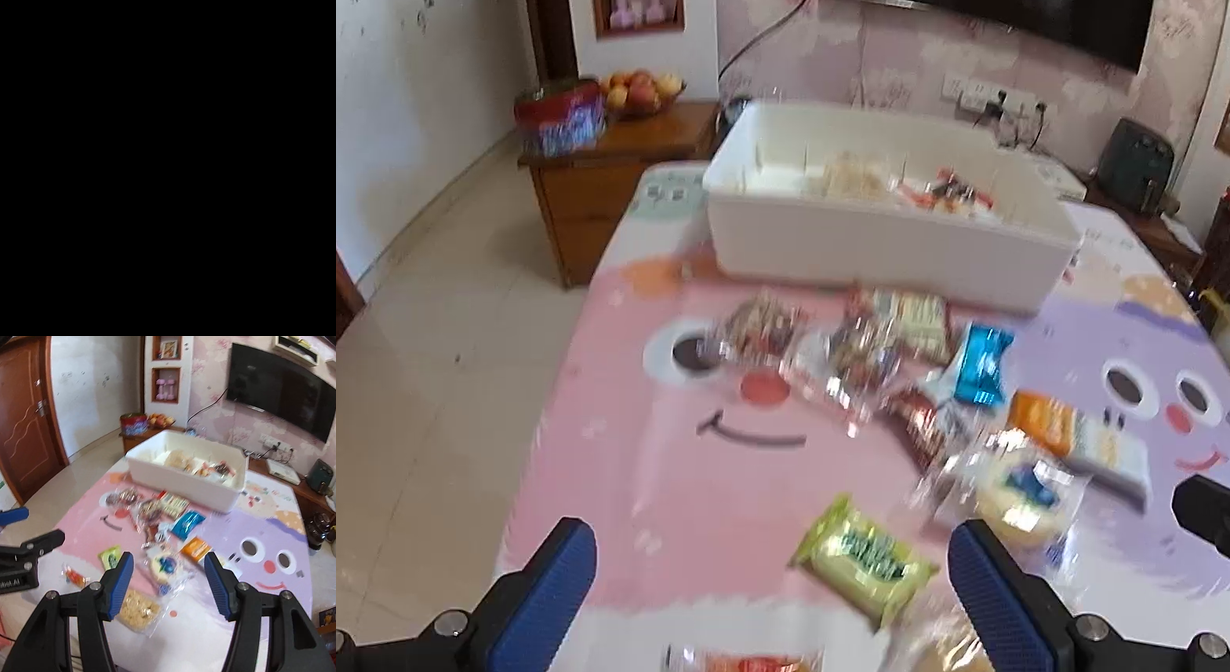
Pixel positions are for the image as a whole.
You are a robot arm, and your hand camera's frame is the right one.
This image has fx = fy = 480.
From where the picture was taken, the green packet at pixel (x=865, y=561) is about 23.4 centimeters away.
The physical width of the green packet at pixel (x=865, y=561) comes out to 4.2 centimeters.
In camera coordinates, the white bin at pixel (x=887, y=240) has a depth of 34.3 centimeters.
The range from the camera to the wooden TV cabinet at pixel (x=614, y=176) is 111.0 centimeters.
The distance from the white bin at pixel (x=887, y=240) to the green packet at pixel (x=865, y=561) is 23.3 centimeters.
